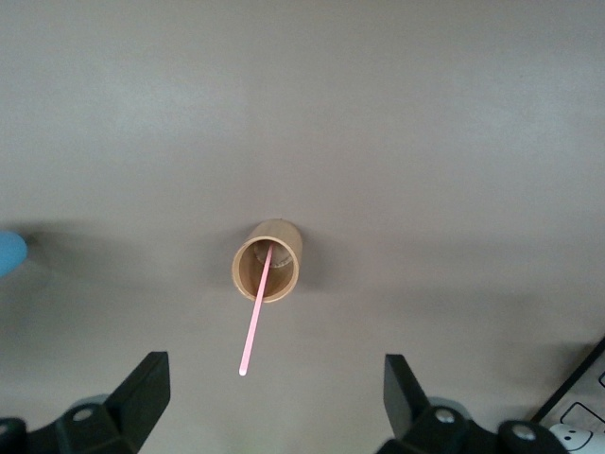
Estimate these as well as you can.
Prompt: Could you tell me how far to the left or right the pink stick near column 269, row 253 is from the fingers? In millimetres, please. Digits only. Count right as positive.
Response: -33

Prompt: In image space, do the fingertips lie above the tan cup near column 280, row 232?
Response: no

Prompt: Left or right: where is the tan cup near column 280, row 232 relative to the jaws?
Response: left

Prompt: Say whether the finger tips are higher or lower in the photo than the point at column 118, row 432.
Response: higher

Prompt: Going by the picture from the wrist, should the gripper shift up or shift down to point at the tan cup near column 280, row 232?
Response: up

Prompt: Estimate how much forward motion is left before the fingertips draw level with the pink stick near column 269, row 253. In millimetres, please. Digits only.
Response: 326

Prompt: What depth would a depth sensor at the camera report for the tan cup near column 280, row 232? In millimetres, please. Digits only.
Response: 463

